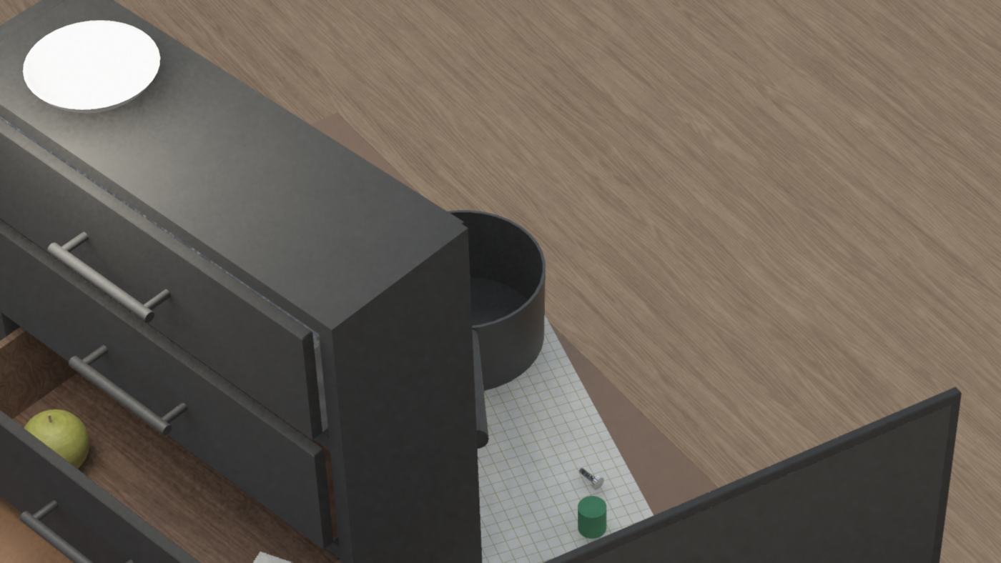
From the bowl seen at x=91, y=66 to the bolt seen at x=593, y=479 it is 2.1 feet.
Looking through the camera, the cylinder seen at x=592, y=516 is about 9.0 feet away.
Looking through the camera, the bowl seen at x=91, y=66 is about 8.4 feet away.
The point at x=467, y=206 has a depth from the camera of 13.7 feet.
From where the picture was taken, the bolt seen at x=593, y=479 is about 9.2 feet away.
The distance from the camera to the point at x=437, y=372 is 8.2 feet.
